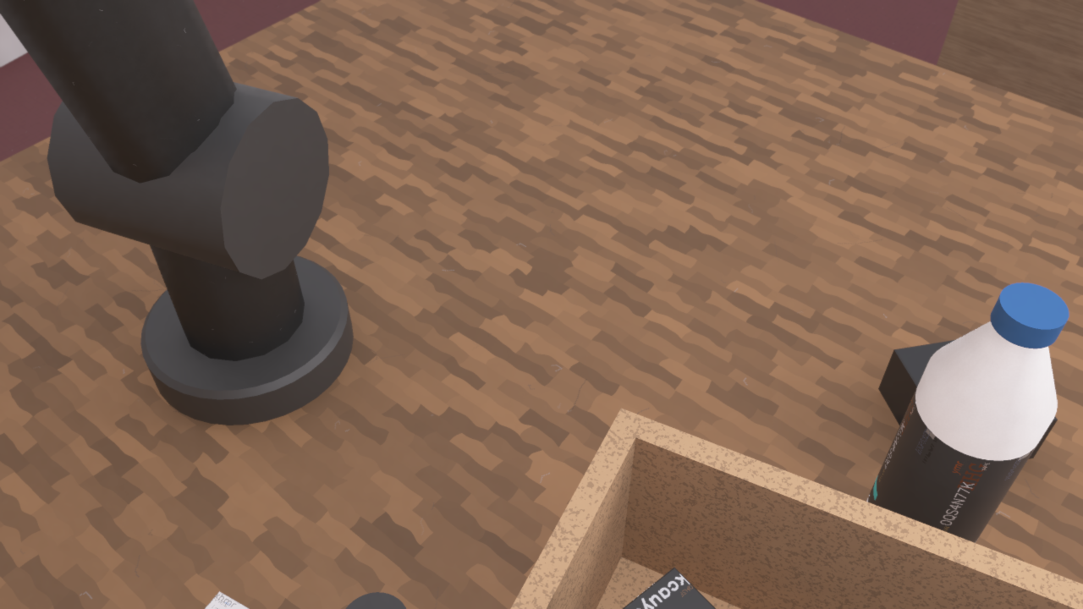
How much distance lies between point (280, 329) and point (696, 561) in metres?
0.302

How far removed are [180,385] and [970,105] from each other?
72.9 cm

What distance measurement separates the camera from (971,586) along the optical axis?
1.417 ft

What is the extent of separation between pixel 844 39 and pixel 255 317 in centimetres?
67.2

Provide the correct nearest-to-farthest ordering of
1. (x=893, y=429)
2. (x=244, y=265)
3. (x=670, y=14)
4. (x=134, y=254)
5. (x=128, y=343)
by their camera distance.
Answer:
(x=244, y=265) < (x=893, y=429) < (x=128, y=343) < (x=134, y=254) < (x=670, y=14)

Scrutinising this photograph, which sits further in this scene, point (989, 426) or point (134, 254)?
point (134, 254)

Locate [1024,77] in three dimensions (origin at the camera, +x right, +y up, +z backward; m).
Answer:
(0.772, 0.364, -1.525)

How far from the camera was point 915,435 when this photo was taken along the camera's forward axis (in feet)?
1.633

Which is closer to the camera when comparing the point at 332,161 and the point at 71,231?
the point at 71,231

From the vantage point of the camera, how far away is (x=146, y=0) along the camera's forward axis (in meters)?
0.431

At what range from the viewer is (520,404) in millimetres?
641

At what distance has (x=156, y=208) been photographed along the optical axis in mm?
514

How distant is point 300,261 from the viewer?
2.256ft

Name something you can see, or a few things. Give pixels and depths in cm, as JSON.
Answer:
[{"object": "bottle", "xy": [975, 417], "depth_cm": 45.9}]

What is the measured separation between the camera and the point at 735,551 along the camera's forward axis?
500mm

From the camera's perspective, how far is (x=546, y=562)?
1.397ft

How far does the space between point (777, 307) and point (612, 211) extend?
160 millimetres

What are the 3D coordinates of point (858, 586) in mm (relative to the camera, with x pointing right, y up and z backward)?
(157, -140, -471)
